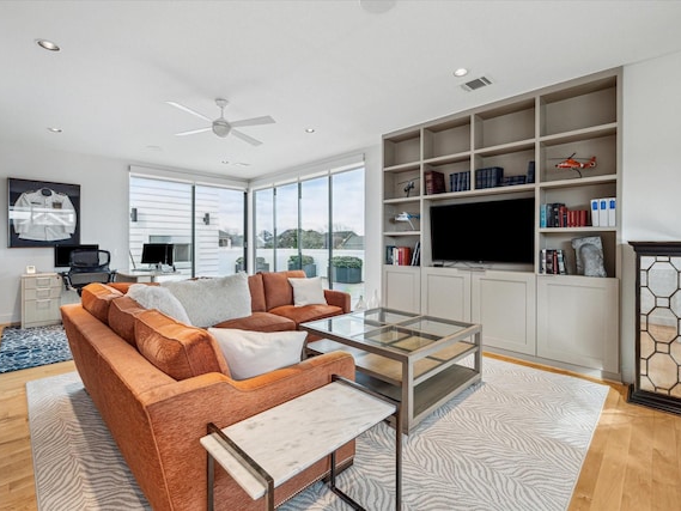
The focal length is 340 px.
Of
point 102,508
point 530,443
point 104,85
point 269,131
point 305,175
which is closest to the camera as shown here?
point 102,508

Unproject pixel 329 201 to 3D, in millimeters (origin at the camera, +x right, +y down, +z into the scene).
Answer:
(-181, -938, 5997)

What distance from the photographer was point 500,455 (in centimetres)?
190

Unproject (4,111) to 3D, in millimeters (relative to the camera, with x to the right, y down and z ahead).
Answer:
(-3681, -1574, 3881)

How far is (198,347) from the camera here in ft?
4.41

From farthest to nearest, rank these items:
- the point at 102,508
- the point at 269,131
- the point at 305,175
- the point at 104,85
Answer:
the point at 305,175 → the point at 269,131 → the point at 104,85 → the point at 102,508

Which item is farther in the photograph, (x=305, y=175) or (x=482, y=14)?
(x=305, y=175)

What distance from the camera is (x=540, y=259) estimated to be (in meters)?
3.30

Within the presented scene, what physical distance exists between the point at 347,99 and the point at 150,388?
126 inches

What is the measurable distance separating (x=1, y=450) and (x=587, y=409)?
12.1ft

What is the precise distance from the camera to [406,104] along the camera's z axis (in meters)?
3.64

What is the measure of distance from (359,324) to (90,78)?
318cm

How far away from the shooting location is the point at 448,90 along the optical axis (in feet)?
10.8

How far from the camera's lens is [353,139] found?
16.0ft

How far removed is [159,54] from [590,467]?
391 cm

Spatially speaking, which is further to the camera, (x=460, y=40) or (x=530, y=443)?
(x=460, y=40)

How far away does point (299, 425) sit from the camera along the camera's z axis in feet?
3.99

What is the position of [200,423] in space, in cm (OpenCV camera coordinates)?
(-47, 56, 117)

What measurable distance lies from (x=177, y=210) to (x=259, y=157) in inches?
83.3

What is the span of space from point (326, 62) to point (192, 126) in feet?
7.55

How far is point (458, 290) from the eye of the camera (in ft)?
12.7

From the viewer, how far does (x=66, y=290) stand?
16.7 ft

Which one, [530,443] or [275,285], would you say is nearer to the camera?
[530,443]
